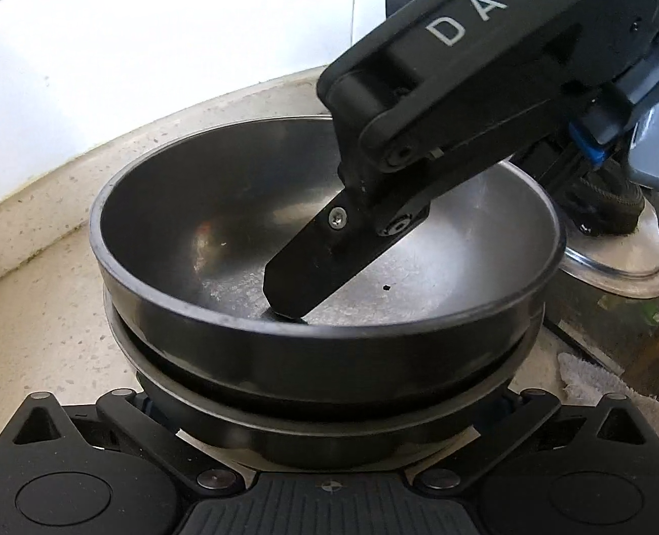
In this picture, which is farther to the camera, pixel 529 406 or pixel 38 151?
pixel 38 151

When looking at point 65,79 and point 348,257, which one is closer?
point 348,257

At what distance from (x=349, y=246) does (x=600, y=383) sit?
0.479 ft

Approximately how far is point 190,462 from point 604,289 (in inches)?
8.89

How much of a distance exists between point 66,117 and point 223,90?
0.12m

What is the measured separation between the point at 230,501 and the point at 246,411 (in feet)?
0.05

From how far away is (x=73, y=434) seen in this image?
0.06 m

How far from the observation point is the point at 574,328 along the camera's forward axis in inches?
6.49

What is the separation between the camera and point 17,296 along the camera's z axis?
0.17 metres

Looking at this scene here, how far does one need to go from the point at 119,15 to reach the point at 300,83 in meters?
0.16

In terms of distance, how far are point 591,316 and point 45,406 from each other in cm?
23.7

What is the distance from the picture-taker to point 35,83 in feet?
0.50

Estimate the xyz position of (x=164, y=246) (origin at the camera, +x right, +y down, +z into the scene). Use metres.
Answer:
(-0.054, -0.007, 0.116)

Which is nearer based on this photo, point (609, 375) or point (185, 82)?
point (609, 375)

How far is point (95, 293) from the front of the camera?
179 mm

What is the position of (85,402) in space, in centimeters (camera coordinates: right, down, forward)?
(-11.0, 6.0, 13.7)

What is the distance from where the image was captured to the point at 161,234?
0.12 m

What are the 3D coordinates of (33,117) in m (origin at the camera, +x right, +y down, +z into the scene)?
(-0.179, -0.092, 0.163)

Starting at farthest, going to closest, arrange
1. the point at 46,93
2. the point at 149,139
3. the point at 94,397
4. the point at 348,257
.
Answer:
the point at 149,139, the point at 46,93, the point at 94,397, the point at 348,257

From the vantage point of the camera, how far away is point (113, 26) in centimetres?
16.8

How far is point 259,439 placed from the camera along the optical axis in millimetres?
61

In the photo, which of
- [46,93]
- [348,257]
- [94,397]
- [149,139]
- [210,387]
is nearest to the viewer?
[210,387]

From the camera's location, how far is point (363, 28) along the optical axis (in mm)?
311
